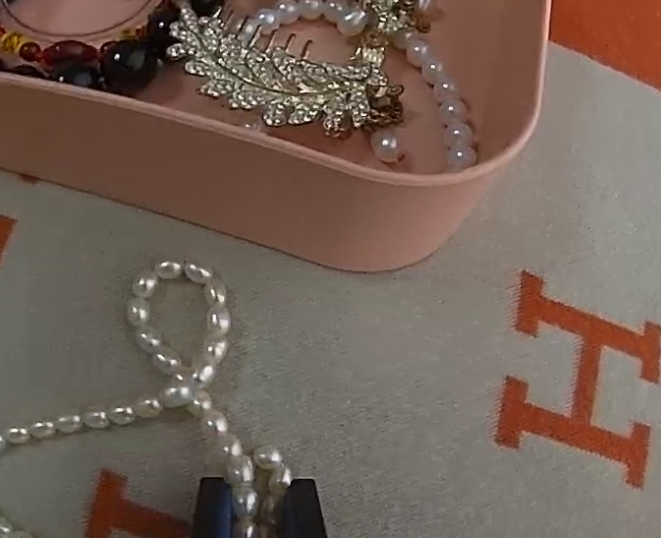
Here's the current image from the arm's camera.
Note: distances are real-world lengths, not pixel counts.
<question>Any idea how far point (579, 165) is from point (410, 18)? No need to be exact. Don't use digits.</question>
<answer>eight centimetres</answer>
<question>Give the pixel coordinates of a gold leaf comb.</question>
<answer>(286, 71)</answer>
<question>Checking: how far is point (266, 209) from my camera right now? No need to be exact. Don't use digits.</question>
<answer>fifteen centimetres</answer>
